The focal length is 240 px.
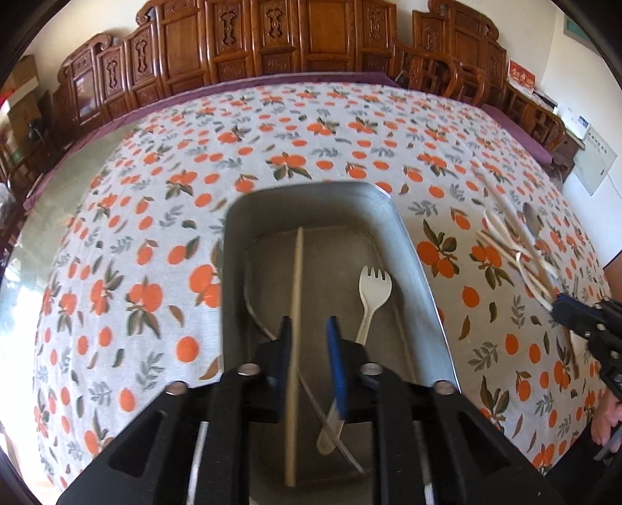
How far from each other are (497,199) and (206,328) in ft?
1.27

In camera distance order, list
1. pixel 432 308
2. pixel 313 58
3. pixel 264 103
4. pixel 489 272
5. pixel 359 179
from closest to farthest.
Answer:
pixel 432 308
pixel 489 272
pixel 359 179
pixel 264 103
pixel 313 58

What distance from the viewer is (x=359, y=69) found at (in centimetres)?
87.1

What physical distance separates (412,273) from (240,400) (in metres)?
0.13

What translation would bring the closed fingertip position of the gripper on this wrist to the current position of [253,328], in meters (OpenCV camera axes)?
(-0.041, 0.012, 0.035)

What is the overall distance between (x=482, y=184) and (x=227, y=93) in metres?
0.57

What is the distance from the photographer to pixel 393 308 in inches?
7.00

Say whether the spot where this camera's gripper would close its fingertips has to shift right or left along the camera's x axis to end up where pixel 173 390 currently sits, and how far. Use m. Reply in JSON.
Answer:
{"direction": "left", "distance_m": 0.046}

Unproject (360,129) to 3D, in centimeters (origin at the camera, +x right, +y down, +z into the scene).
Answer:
(7.7, -21.2, 32.6)

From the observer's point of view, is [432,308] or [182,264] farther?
[182,264]

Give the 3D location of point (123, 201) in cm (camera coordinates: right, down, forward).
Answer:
(-26.4, -8.9, 25.2)

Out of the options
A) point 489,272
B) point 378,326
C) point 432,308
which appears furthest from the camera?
point 489,272

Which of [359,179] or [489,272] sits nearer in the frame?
[489,272]

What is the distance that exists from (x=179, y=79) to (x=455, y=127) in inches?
48.25

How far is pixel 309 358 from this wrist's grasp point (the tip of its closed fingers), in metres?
0.04

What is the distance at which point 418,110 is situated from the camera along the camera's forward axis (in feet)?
1.29

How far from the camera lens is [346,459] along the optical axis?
0.395 ft

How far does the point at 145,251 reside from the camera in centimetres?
20.8

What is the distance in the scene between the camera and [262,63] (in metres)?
0.82

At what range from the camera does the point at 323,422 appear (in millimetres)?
133

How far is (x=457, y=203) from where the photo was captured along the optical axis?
244 mm

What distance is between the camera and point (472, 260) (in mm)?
203

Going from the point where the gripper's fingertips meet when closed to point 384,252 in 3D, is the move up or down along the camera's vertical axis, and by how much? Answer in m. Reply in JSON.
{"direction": "up", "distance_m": 0.045}

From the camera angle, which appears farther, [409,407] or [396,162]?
[396,162]

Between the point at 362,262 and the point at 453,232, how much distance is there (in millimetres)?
115

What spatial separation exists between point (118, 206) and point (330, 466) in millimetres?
378

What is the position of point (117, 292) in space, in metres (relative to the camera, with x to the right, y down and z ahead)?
(-0.196, 0.029, 0.183)
